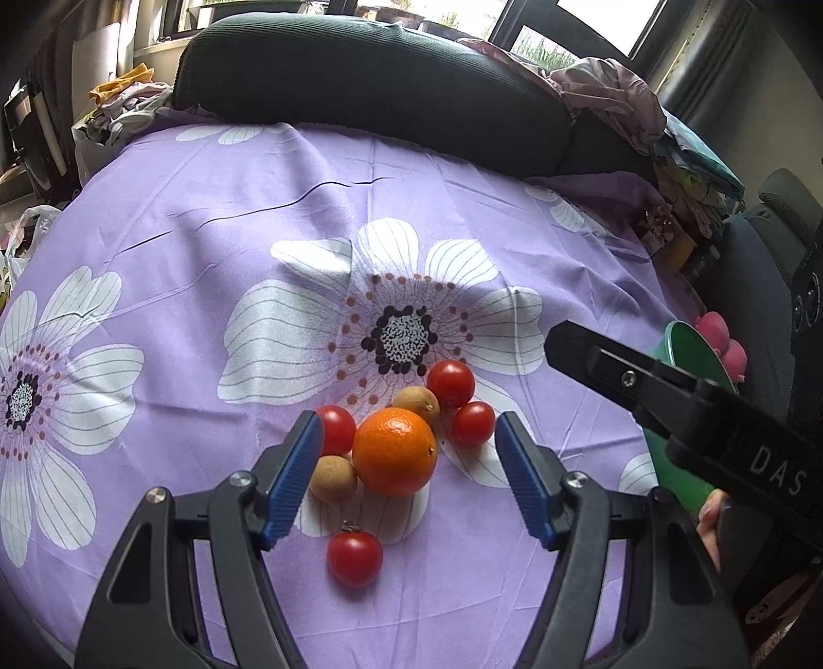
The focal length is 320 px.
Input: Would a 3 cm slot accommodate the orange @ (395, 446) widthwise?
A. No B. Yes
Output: A. No
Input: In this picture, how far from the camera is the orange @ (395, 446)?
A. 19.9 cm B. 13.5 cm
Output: B. 13.5 cm
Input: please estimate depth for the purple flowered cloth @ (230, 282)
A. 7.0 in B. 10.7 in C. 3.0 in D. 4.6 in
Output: A. 7.0 in
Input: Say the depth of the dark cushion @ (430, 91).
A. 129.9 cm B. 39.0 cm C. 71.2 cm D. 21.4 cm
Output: B. 39.0 cm
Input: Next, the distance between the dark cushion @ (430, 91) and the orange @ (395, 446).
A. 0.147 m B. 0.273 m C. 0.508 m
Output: C. 0.508 m
